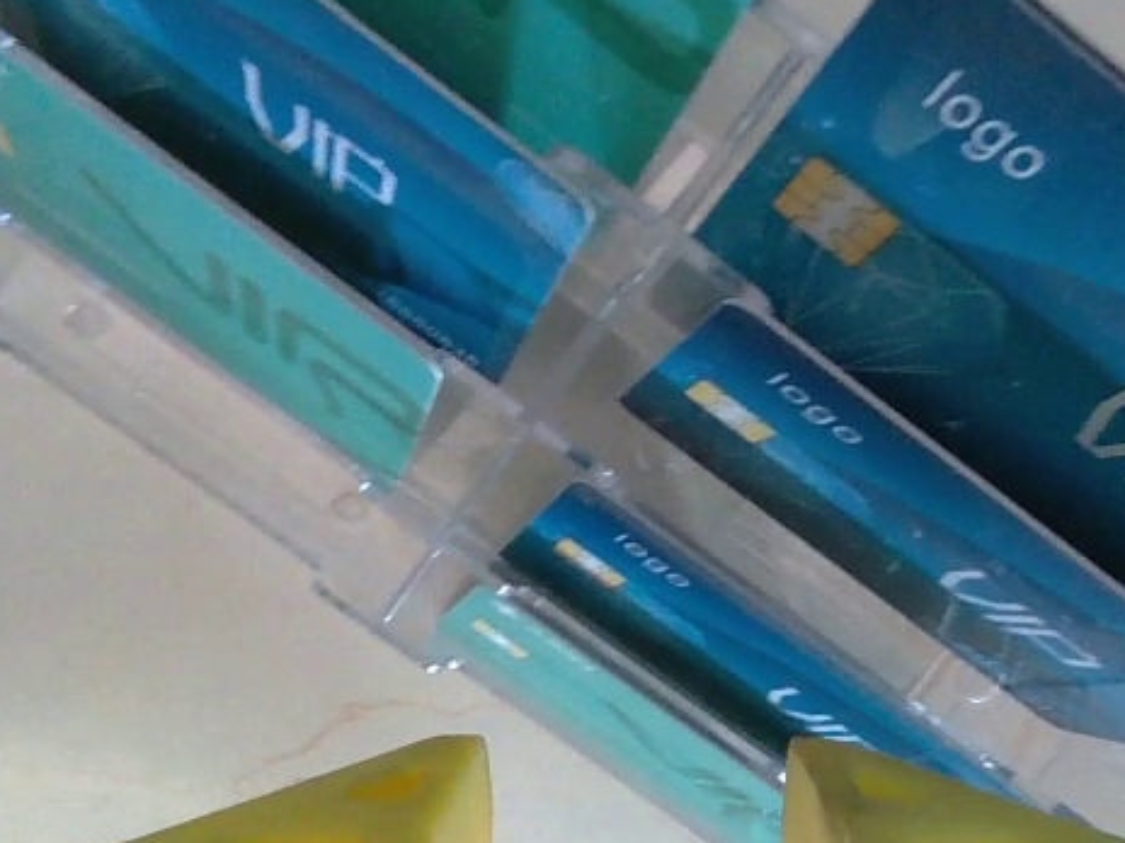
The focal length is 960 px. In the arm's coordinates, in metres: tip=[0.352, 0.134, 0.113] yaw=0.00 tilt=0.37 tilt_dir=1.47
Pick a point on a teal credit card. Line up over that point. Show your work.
Teal credit card: at (44, 151)
Spot straight below the gripper: (623, 624)
Error right in the image ≈ -0.080 m
Error up in the image ≈ 0.069 m
Image right, in the arm's axes = (cos(yaw), sin(yaw)) = (cos(0.00), sin(0.00)) = (1.000, 0.000)
Image up, in the arm's axes = (-sin(yaw), cos(yaw)) = (0.000, 1.000)
Move = error right × image right + error up × image up = -0.080 × (1.000, 0.000) + 0.069 × (0.000, 1.000) = (-0.080, 0.069) m
New position = tip + move = (0.352, 0.134) + (-0.080, 0.069) = (0.272, 0.203) m
Length of the move = √((-0.080)² + 0.069²) = 0.106 m
Lined up before the move (within 0.02 m)? 0.106 ≥ 0.02, so no
